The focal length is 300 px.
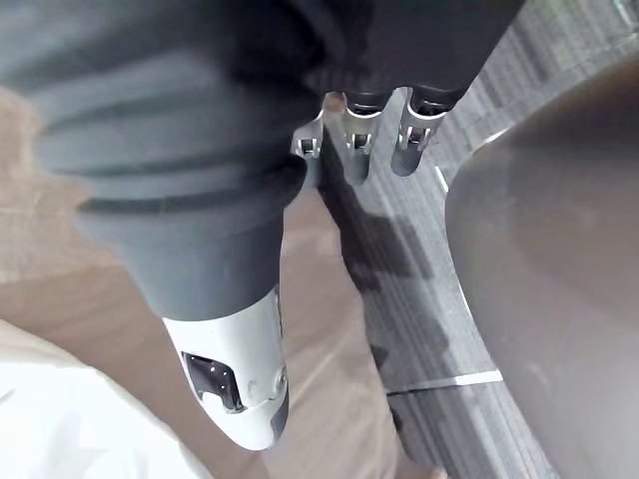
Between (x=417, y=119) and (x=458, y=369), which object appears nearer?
(x=417, y=119)

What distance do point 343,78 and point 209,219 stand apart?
0.050m

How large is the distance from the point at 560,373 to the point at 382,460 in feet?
1.380

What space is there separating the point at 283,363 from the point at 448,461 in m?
0.779

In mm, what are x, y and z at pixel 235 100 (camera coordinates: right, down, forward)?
(-12, -24, 47)

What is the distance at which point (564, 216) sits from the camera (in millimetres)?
102

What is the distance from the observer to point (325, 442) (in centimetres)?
39.8

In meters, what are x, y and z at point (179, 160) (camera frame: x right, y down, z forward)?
(-0.022, -0.015, 0.050)

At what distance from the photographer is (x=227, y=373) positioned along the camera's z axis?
82 millimetres

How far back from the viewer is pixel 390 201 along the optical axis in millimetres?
643

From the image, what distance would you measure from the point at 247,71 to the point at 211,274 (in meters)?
0.039

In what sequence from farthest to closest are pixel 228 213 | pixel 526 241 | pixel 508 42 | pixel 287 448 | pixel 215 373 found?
pixel 508 42 → pixel 287 448 → pixel 526 241 → pixel 215 373 → pixel 228 213

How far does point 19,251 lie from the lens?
0.299 meters

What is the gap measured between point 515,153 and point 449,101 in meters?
0.035

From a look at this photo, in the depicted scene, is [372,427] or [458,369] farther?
[458,369]

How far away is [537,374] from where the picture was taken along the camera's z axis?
0.403 ft

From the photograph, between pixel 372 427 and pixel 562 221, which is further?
pixel 372 427

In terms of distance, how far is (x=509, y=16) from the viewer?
7.3cm

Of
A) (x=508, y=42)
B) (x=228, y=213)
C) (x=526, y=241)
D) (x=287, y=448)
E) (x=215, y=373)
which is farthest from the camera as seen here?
(x=508, y=42)

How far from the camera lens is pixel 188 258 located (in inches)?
2.38

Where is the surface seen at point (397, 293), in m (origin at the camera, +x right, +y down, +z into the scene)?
(0.189, 0.094, 0.662)

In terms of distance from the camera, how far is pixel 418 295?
25.38 inches
